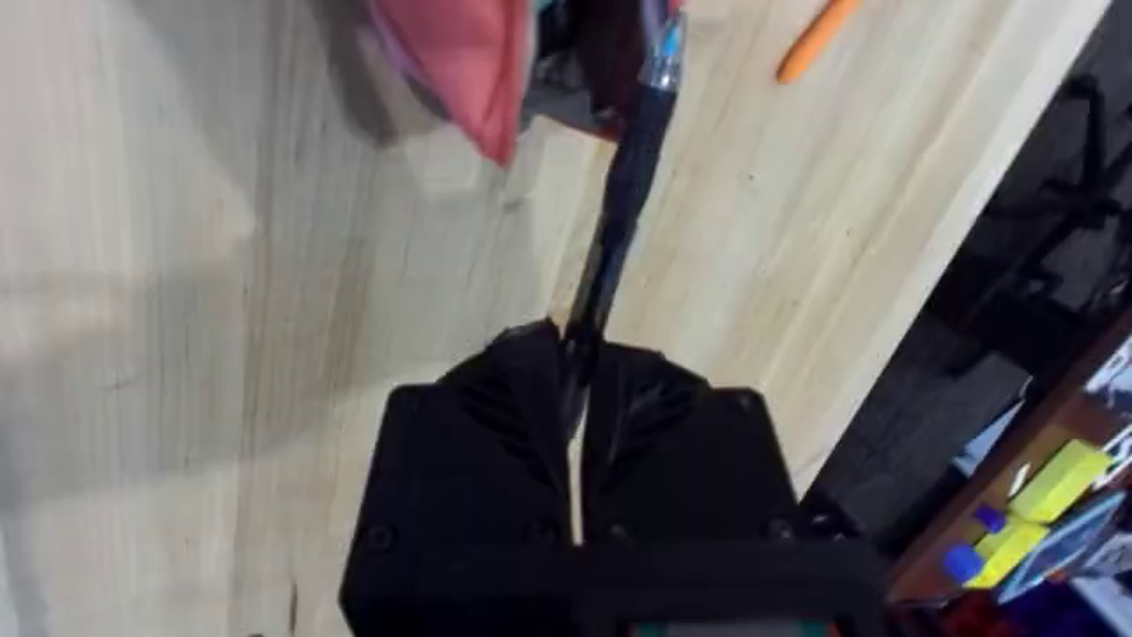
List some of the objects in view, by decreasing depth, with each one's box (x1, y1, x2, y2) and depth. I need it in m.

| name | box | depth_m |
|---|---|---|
| black office chair | [927, 76, 1132, 377] | 1.207 |
| yellow box | [966, 515, 1049, 589] | 1.203 |
| blue bottle cap | [943, 545, 985, 584] | 1.198 |
| yellow box | [1008, 441, 1113, 524] | 1.143 |
| orange pen | [776, 0, 860, 85] | 0.303 |

